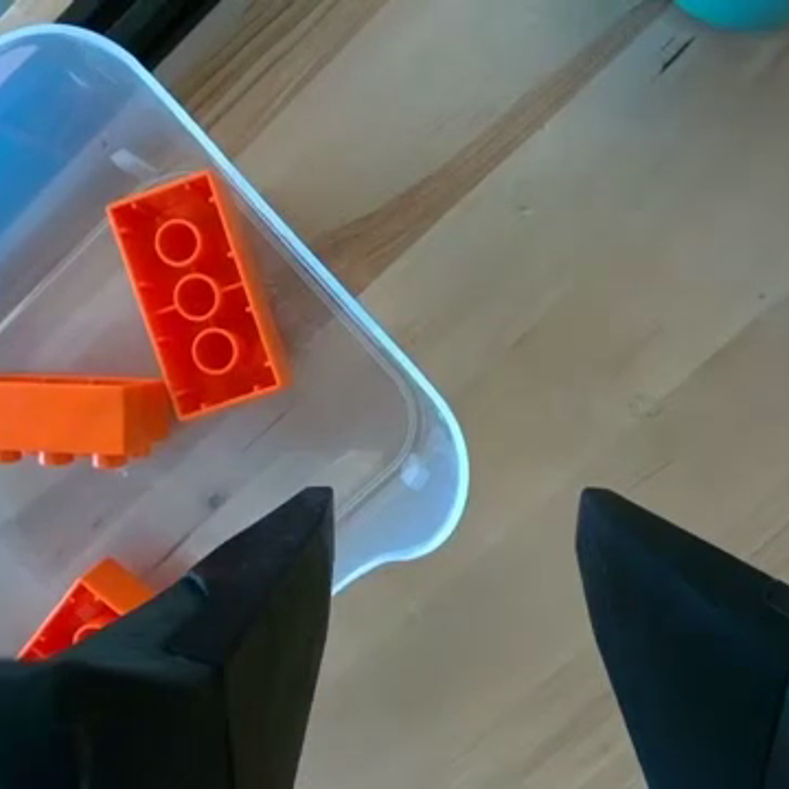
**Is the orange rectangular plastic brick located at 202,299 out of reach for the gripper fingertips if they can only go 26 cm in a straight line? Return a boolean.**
False

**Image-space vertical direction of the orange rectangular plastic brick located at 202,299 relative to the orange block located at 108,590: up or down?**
Up.

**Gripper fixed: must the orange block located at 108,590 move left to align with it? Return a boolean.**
False

